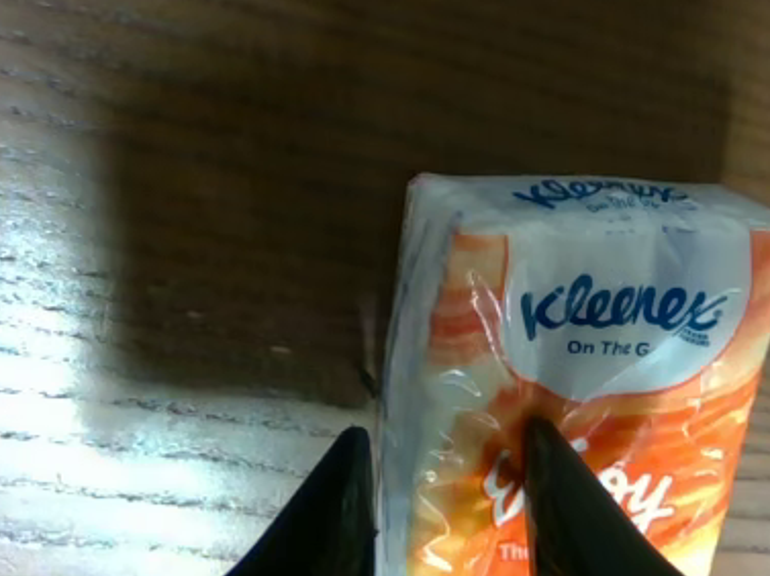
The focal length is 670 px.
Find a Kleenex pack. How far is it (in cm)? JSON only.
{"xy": [605, 336], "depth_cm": 8.7}
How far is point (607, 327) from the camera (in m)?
0.087
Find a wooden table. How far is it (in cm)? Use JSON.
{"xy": [29, 101], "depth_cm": 8.0}
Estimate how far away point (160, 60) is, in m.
0.083
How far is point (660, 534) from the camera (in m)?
0.098
